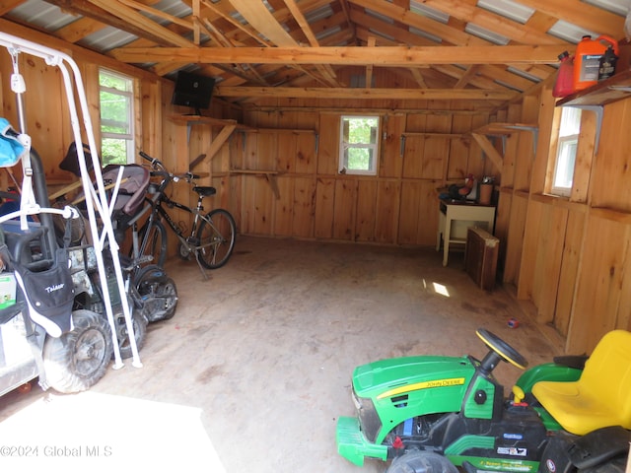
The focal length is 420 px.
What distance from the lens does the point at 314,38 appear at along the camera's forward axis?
380 centimetres

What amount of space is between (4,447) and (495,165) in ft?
19.2

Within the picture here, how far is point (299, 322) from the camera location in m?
3.57

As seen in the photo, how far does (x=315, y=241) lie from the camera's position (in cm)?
730

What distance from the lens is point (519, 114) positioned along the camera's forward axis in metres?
5.25

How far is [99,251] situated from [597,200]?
3.13 meters

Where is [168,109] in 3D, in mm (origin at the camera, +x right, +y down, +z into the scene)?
(-1830, -1573, 5211)

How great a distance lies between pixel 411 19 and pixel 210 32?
191 cm

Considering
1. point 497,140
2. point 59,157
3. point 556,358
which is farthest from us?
point 497,140

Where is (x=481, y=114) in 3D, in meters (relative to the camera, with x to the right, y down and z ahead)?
(2.63, -1.93, 6.64)

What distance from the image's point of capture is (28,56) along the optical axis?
318cm

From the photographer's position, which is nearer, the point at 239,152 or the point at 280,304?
the point at 280,304

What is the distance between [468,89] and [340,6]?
2194 mm

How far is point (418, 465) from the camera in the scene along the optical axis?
157cm

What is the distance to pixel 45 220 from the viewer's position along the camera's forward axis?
2.23m

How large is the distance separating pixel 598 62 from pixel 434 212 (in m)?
4.61

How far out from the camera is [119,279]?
2588mm

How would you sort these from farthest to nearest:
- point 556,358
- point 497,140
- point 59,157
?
point 497,140 → point 59,157 → point 556,358

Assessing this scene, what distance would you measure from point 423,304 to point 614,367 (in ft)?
8.12

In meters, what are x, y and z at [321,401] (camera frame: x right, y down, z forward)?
(0.04, 0.94, 2.38)

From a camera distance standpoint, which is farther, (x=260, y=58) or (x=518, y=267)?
(x=518, y=267)

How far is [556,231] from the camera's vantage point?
3.50 m

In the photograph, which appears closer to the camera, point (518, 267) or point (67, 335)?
point (67, 335)
